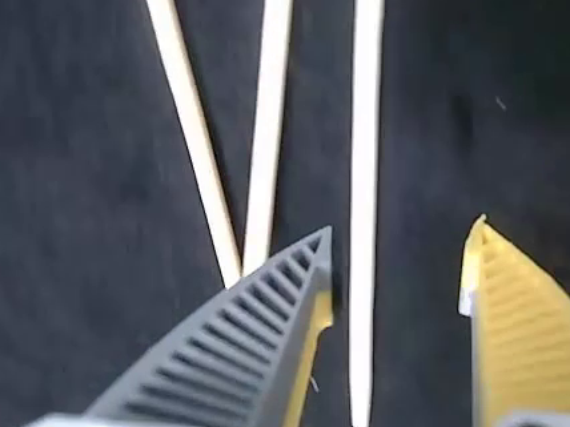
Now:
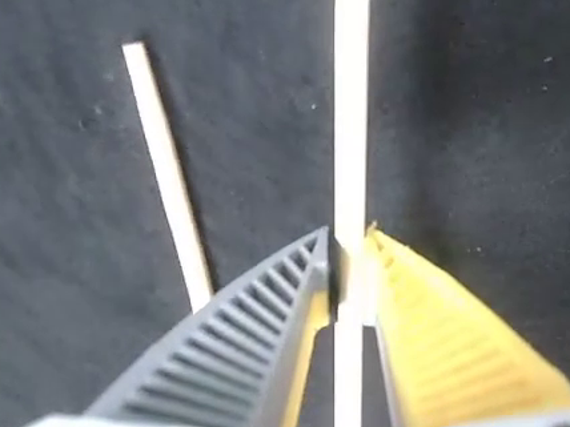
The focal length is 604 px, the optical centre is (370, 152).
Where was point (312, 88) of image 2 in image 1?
out of view
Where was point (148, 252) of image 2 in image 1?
[148, 117]
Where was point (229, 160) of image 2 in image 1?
[231, 4]
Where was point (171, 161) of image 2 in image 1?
[168, 8]
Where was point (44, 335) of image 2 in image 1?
[41, 221]
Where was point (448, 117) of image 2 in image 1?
out of view
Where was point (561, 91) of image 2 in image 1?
out of view
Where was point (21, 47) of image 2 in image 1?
out of view
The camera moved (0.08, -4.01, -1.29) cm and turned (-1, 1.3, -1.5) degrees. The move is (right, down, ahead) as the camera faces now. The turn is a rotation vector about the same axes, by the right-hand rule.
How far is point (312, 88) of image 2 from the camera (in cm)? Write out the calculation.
In image 1: out of view, so can't triangulate
Depth by eye ≈ 14.6 cm
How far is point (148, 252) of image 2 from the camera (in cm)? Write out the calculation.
In image 1: (148, 117)
Lens distortion: small
Corrected for the turn = (148, 117) rotated by (1, -1.3, 1.5) degrees = (133, 100)
Shift in y = 100 − 252 = -152 px
Pixels from centre = 100 − 152 = -52 px
Depth = (focal length × move down − pixels from centre × move ahead) ÷ shift = (604 × (-4.01) − (-52) × (-1.29)) ÷ (-152) = (-2422.04 − 67.08) ÷ (-152) = -2489.12 ÷ (-152) = 16.4 cm
